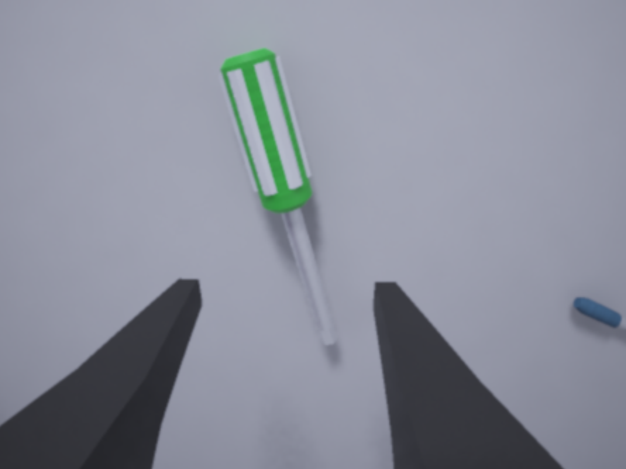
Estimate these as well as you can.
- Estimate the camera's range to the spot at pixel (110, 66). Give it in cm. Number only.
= 15.7
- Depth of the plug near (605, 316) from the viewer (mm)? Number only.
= 198
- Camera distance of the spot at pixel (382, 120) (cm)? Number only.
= 16.6
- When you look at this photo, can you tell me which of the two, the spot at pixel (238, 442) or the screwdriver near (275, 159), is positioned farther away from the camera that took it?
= spot at pixel (238, 442)
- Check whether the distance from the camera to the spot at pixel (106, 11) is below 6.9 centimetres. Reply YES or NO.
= NO.
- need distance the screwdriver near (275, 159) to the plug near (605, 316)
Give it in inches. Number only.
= 7.8
